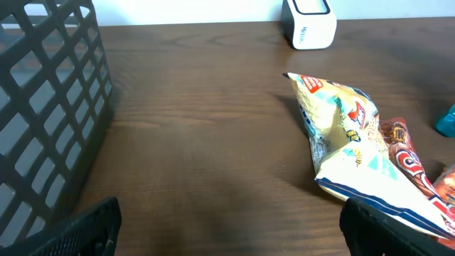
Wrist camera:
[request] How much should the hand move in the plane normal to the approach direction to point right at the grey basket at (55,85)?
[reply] The gripper should go 0.134m to the left and 0.024m up.
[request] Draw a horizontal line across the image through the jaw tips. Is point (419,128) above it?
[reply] Yes.
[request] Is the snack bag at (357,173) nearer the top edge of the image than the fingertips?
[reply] Yes.
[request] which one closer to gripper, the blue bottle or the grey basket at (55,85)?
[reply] The grey basket is closer.
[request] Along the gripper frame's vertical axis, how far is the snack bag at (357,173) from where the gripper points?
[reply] The TCP, moving up or down in gripper coordinates to center on the snack bag at (357,173), needs to go 0.041m down.
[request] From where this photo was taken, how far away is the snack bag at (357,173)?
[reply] It's about 0.182m away.
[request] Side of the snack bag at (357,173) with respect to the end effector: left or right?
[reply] My answer: right.
